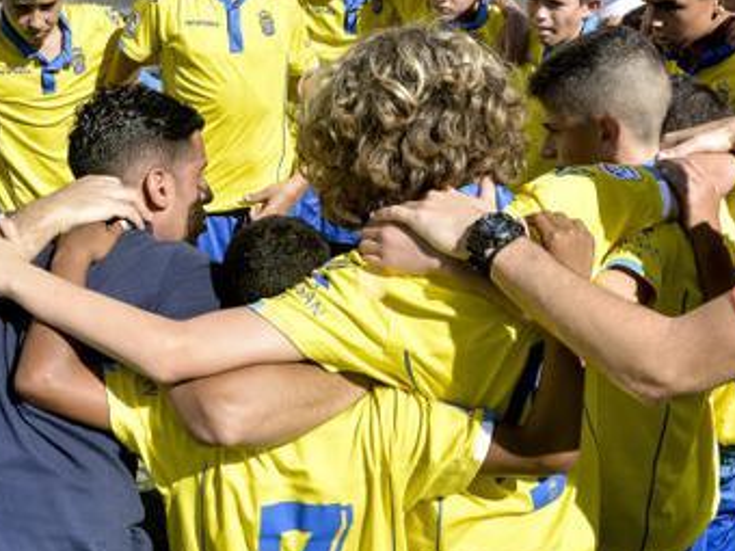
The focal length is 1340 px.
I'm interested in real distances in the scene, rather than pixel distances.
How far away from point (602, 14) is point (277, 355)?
3887 millimetres

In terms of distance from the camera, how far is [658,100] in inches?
125

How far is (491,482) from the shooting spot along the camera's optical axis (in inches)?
113

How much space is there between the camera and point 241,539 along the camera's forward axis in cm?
267

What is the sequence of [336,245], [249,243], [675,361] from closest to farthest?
[675,361] → [249,243] → [336,245]

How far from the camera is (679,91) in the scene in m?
3.46

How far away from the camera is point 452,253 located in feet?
8.30

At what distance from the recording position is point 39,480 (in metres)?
2.72

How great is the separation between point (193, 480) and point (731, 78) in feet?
8.07

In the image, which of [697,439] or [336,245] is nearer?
[697,439]

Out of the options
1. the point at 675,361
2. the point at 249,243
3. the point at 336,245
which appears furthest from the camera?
the point at 336,245

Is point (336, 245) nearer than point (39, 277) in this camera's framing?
No

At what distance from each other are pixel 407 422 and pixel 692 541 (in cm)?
103

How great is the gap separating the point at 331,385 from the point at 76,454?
0.58 m

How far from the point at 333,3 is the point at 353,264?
429 centimetres

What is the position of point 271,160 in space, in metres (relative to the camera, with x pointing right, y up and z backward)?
(-0.47, 0.55, -6.44)

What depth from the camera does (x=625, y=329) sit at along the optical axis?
2.36 meters

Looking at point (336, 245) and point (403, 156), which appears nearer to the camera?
point (403, 156)

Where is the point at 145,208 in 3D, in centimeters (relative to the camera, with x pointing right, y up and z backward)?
(-49, 15, -294)

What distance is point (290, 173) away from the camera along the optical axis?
6.47 metres

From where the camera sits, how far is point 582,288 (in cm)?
241

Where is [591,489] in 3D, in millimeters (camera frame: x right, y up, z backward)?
(513, -493, -3086)

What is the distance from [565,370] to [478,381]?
0.17m
